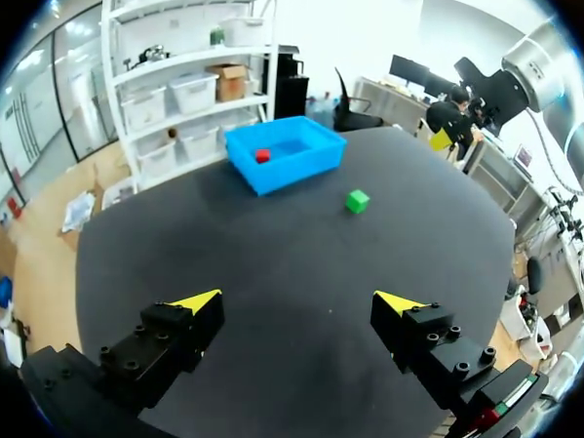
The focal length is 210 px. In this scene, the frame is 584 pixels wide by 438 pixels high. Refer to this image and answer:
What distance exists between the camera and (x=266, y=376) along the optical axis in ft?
0.63

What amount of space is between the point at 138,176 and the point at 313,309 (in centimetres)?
153.2

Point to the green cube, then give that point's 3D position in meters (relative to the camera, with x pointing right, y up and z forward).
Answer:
(358, 203), at (0.123, 0.029, 0.367)

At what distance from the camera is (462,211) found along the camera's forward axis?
437mm

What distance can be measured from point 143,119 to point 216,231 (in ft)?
3.92

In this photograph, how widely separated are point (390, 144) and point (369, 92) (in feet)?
8.27

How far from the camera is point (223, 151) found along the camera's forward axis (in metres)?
1.51

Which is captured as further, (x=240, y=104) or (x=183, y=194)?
(x=240, y=104)

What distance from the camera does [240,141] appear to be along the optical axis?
45.0 centimetres

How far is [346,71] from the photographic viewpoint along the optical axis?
2013 mm

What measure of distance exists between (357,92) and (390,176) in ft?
8.24

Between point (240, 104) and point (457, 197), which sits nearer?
point (457, 197)

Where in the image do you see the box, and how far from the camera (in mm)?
(298, 170), 409 mm

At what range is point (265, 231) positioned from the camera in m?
0.34

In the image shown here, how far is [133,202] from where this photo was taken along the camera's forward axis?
0.35m

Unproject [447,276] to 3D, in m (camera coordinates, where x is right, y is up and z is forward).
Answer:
(0.293, -0.110, 0.297)

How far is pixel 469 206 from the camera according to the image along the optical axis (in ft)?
1.51

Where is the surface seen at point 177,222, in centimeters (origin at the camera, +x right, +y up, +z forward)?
(-20.4, -0.7, 32.8)

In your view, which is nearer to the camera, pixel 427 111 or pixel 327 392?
pixel 327 392
